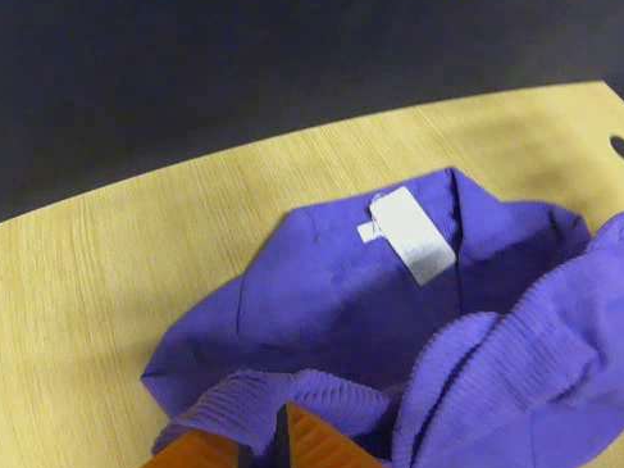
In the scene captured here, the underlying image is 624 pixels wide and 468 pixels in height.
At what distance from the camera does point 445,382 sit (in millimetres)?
172

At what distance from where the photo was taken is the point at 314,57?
29.8 cm

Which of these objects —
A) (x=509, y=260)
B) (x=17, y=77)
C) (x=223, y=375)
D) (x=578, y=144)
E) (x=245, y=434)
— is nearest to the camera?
(x=245, y=434)

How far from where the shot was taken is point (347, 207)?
386 millimetres

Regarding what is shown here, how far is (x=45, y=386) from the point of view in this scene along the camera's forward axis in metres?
0.287

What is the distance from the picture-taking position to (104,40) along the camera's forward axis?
0.669ft

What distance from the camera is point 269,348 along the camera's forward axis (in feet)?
1.048

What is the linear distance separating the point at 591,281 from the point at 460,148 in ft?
0.932

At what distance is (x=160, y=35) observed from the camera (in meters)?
0.220

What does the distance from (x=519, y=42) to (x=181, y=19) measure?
13.12 inches

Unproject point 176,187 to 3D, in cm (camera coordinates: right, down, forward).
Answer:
(-14.0, -5.6, 40.7)

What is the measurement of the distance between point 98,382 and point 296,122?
1.124 ft

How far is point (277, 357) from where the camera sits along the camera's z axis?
0.316 m

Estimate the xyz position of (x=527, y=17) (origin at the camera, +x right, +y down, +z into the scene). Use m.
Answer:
(0.211, -0.230, 0.296)

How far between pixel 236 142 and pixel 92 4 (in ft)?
0.802

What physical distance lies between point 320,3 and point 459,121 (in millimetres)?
290

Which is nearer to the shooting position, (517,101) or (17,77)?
(17,77)

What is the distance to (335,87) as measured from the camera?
35.6 cm

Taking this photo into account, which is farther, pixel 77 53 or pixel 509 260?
pixel 509 260

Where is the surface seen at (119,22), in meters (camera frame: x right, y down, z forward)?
(-0.109, -0.146, 0.195)

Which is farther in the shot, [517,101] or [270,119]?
[517,101]

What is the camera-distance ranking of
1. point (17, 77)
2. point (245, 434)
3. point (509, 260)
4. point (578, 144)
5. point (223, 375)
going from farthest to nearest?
point (578, 144)
point (509, 260)
point (223, 375)
point (17, 77)
point (245, 434)

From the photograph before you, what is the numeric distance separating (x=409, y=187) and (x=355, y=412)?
0.287 m
